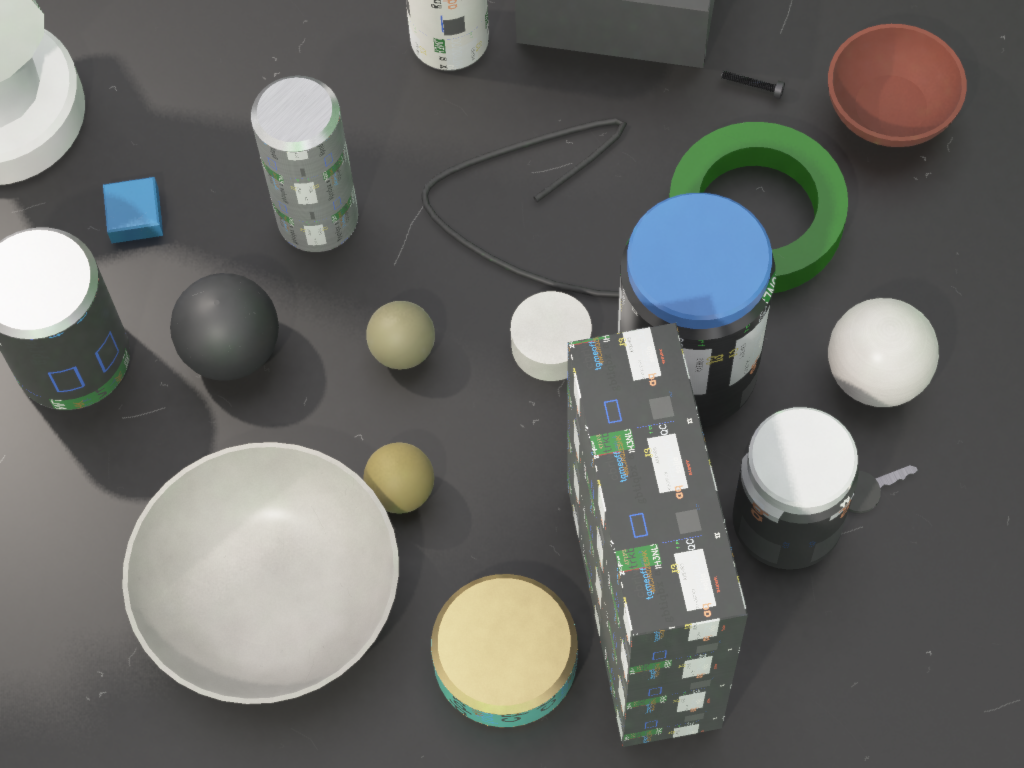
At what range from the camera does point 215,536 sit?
131.6cm

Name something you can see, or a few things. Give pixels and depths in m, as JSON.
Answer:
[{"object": "ball", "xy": [224, 326], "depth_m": 1.314}, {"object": "block", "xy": [132, 210], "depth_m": 1.402}]

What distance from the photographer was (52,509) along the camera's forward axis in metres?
1.335

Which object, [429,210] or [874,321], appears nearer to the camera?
[874,321]

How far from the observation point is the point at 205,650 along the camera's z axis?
1.285 m

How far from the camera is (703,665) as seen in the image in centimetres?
114.4

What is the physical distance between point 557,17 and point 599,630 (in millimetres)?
415

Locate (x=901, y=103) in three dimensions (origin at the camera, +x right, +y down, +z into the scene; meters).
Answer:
(0.257, -0.185, 1.437)

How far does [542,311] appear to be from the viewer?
53.37 inches

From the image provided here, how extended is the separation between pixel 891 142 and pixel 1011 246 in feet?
0.334

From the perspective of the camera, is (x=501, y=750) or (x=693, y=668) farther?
(x=501, y=750)

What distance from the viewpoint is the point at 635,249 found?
1229mm

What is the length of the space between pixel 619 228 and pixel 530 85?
0.124 meters

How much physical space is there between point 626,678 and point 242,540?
0.936 ft

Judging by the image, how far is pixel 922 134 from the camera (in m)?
1.393

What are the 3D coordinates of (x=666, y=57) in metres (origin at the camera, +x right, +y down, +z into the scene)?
(0.103, -0.218, 1.452)

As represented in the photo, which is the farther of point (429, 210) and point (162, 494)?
point (429, 210)

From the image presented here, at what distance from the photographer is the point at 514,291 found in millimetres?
1390
